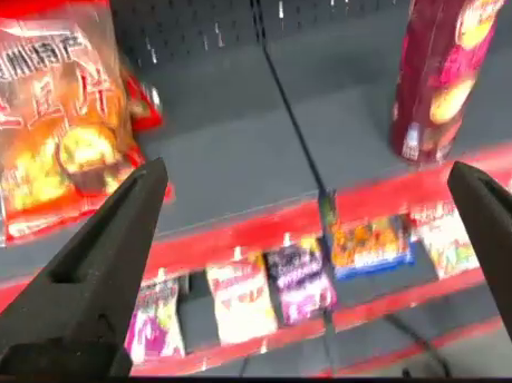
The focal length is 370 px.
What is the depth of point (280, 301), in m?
0.715
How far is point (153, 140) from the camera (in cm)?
45.0
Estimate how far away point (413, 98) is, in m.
0.331
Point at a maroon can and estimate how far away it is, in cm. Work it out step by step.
Location: (440, 72)
Opposite edges: (400, 63), (478, 76)
Size in pixels = sqrt((478 - 400)^2 + (76 - 63)^2) = 79 px
True size: about 6.4 cm
Depth = focal length * true size / size in pixels = 370 * 6.4 / 79 = 30.0 cm
